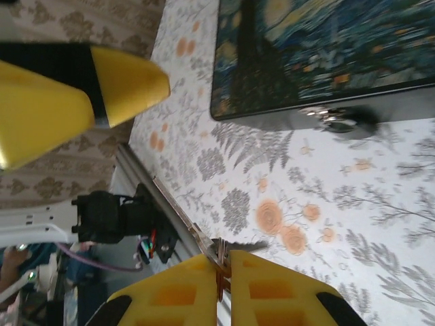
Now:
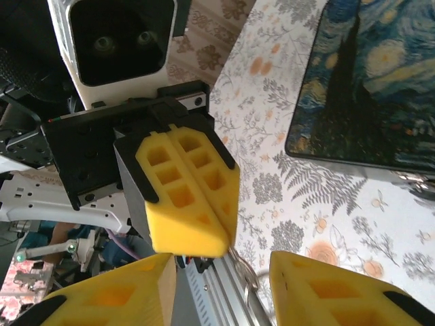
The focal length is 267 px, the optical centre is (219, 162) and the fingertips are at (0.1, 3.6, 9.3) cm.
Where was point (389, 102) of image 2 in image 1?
[287, 46]
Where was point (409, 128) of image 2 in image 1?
[306, 65]
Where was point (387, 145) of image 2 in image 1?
[292, 86]
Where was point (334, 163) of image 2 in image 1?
[254, 116]
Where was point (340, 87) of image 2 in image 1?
[247, 43]
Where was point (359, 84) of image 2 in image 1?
[261, 36]
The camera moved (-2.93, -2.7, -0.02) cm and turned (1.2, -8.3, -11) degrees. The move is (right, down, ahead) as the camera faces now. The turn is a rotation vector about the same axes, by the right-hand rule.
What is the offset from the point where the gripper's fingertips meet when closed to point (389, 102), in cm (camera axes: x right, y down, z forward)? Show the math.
Same point in image 1: (287, 46)
Lens distortion: small
With the camera's turn undone = (287, 46) rotated by (-1.2, 8.3, 11) degrees = (351, 66)
Parallax in x = 351 - 389 = -38 px
Pixels from centre = 351 - 219 = 132 px
Depth = (focal length × move right - pixels from centre × move ahead) / parallax = (267 × (-2.93) - 132 × (-0.02)) / (-38) = (-782.31 - (-2.64)) / (-38) = -779.67 / (-38) = 20.5 cm
Right of the camera ≈ 13.2 cm
Down from the camera ≈ -4.7 cm
Offset = (right, down, depth) - fingertips = (13.2, -4.7, 20.5) - (0.1, 3.6, 9.3) = (13.1, -8.3, 11.2) cm
Is that point where the fingertips would close? no
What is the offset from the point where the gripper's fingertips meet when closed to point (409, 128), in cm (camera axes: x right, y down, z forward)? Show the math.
Same point in image 1: (306, 65)
Lens distortion: small
With the camera's turn undone = (306, 65) rotated by (-1.2, 8.3, 11) degrees = (368, 88)
Parallax in x = 368 - 409 = -41 px
Pixels from centre = 368 - 219 = 149 px
Depth = (focal length × move right - pixels from centre × move ahead) / parallax = (267 × (-2.93) - 149 × (-0.02)) / (-41) = (-782.31 - (-2.98)) / (-41) = -779.33 / (-41) = 19.0 cm
Right of the camera ≈ 13.8 cm
Down from the camera ≈ -2.5 cm
Offset = (right, down, depth) - fingertips = (13.8, -2.5, 19.0) - (0.1, 3.6, 9.3) = (13.7, -6.1, 9.7) cm
Is that point where the fingertips would close? no
